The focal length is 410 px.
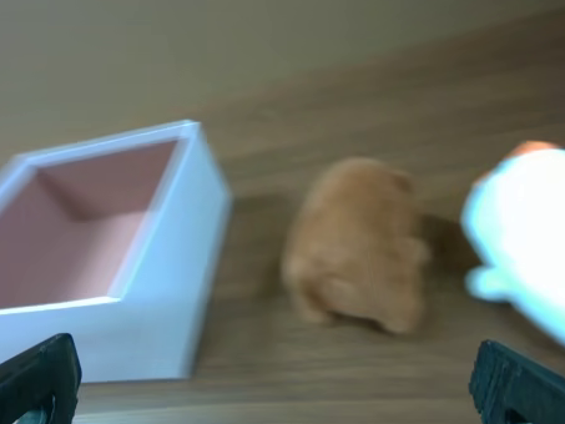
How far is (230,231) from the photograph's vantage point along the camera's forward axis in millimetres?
373

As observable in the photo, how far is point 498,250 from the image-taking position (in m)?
0.233

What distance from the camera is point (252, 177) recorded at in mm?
427

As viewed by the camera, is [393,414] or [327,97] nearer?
[393,414]

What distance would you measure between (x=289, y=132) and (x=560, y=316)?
333 mm

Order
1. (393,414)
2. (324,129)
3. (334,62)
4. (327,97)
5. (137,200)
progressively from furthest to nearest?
(334,62), (327,97), (324,129), (137,200), (393,414)

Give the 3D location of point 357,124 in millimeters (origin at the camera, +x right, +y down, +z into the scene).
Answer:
(84, -98, 450)

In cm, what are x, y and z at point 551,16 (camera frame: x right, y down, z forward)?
(34.9, -25.3, 51.5)

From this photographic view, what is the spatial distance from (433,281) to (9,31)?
627 mm

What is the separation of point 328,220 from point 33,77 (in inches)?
22.60

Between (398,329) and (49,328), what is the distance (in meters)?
0.210

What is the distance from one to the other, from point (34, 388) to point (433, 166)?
0.350 meters

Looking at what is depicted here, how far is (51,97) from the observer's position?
0.617 meters

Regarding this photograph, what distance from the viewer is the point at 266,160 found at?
0.444 metres

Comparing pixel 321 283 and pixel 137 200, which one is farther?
pixel 137 200

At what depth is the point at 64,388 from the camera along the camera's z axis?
0.286 ft

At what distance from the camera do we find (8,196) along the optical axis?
366mm

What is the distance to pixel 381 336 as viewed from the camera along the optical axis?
0.851 feet

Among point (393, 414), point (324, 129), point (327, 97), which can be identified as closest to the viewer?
point (393, 414)

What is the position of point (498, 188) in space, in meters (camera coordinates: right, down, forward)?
(0.129, -0.014, 0.240)

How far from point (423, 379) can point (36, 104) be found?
26.03 inches

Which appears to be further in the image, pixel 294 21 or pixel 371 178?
pixel 294 21

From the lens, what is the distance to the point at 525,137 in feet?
1.187
